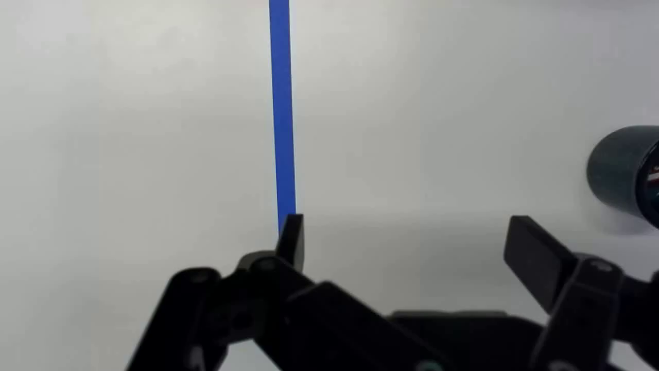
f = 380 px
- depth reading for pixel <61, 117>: 48.6 centimeters
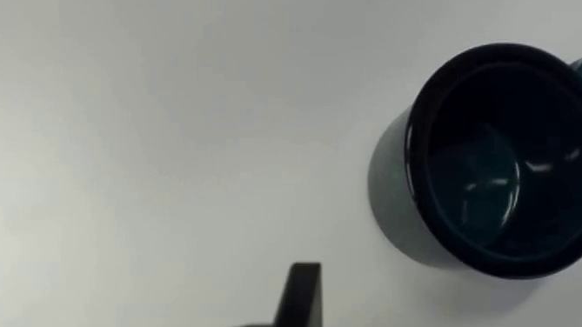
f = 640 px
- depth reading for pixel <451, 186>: 33.7 centimeters
